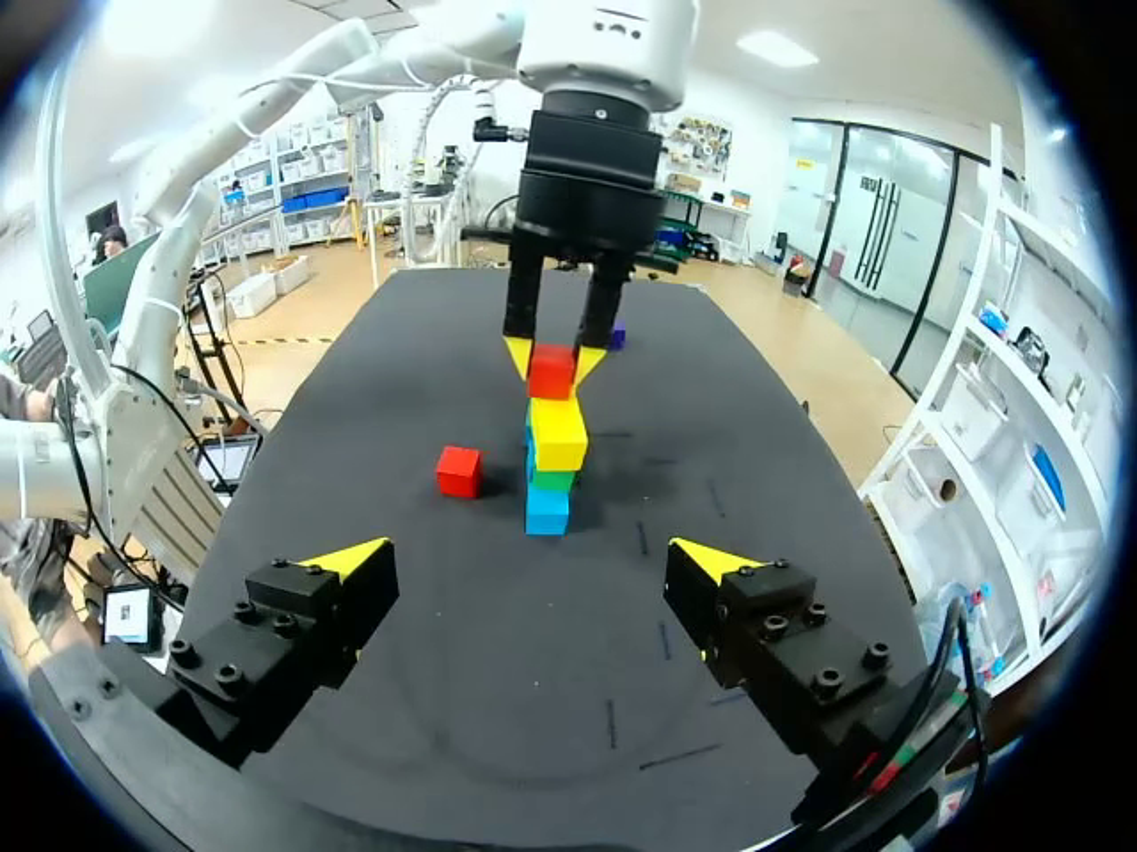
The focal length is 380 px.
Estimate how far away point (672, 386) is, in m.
0.460
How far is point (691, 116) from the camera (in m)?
3.217
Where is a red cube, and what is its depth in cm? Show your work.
Position in the image: (459, 465)
Edges: (455, 495), (462, 447)
Apparent size = √((462 - 455)² + (495 - 447)²) = 49 px
True size ≈ 4.0 cm
Distance from the camera = focal length × true size / apparent size = 380 × 4.0 / 49 = 31.0 cm
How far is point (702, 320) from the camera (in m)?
0.633
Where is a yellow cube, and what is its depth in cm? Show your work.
Position in the image: (555, 418)
Edges: (556, 401), (563, 472)
Apparent size = √((563 - 556)² + (472 - 401)²) = 71 px
True size ≈ 5.0 cm
Distance from the camera = focal length × true size / apparent size = 380 × 5.0 / 71 = 26.8 cm
